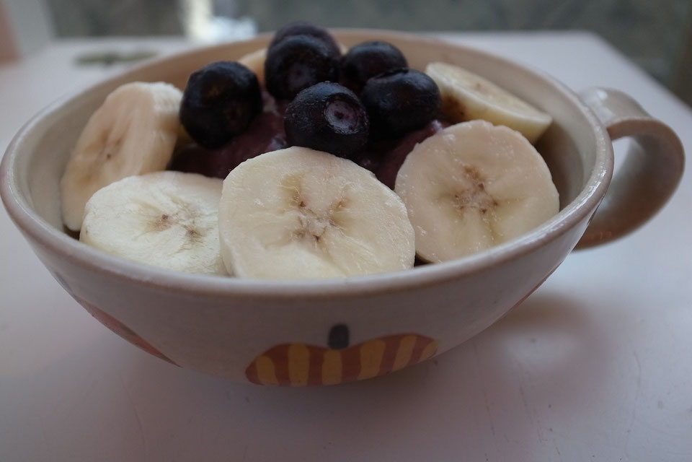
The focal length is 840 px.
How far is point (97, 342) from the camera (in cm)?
15.6
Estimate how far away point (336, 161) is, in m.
0.145
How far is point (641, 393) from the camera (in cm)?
14.4
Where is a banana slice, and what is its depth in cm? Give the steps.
Pixel: (311, 219)
Endpoints: (220, 207), (413, 233)
Apparent size = sqrt((413 - 220)^2 + (233 - 207)^2) = 195 px
Physical size ≈ 3.2 cm
Distance from the camera = focal length * physical size / apparent size = 840 * 3.2 / 195 = 13.8 cm
